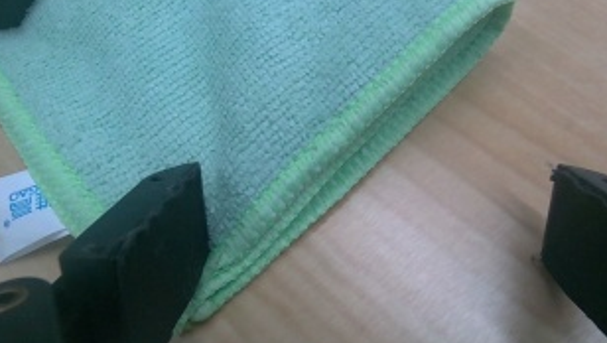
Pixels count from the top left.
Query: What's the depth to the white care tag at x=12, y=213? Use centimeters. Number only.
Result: 11.3
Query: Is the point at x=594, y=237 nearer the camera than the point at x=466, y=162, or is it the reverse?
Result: point at x=594, y=237
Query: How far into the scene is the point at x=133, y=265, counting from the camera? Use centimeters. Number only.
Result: 6.5
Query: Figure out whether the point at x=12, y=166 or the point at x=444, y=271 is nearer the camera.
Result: point at x=444, y=271
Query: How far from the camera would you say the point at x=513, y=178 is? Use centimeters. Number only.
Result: 10.6
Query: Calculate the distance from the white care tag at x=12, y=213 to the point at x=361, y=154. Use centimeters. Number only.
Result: 8.9
